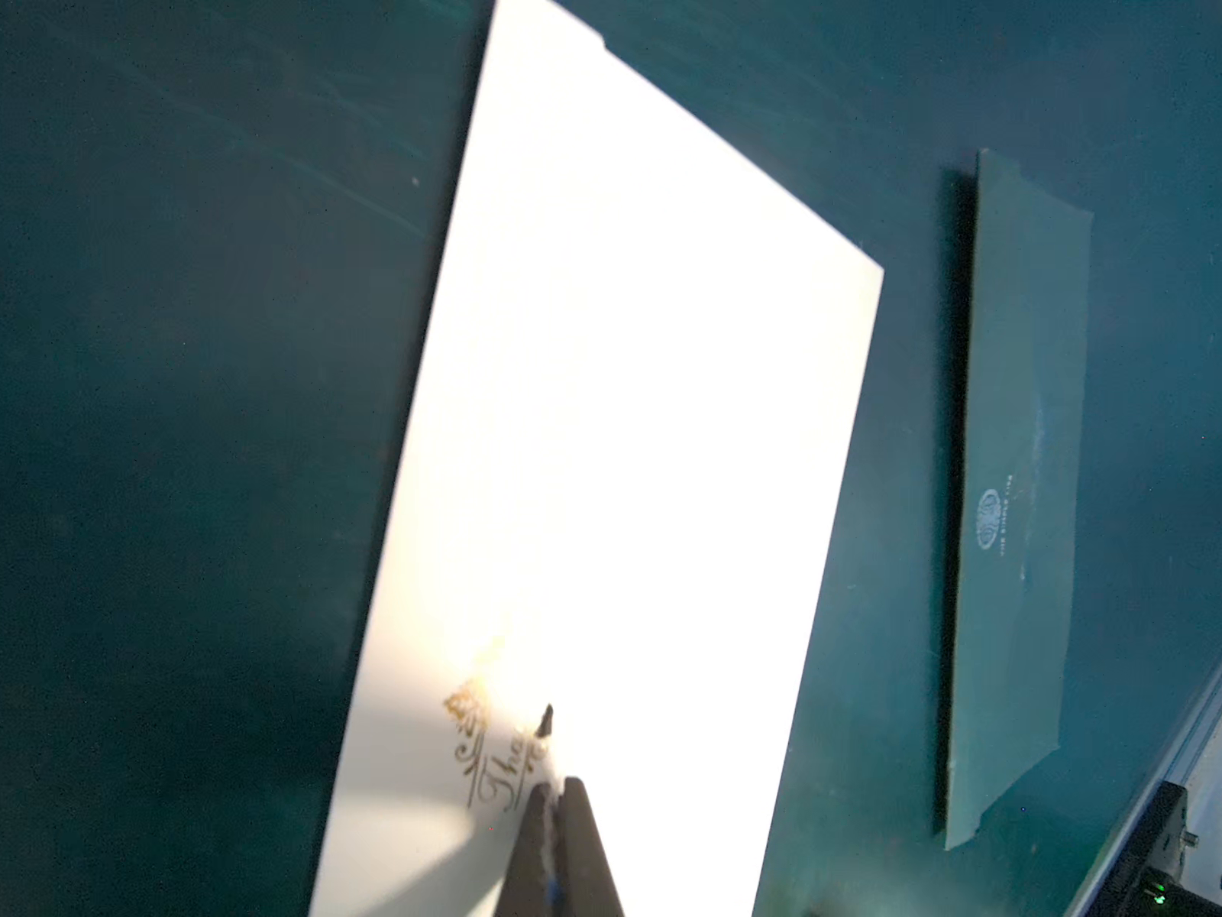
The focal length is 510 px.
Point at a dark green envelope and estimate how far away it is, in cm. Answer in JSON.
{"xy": [1016, 494], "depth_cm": 19.0}
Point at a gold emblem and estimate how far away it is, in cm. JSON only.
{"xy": [479, 740], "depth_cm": 9.2}
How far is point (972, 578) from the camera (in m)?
0.178
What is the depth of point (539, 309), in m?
0.091
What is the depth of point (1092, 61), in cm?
19.2
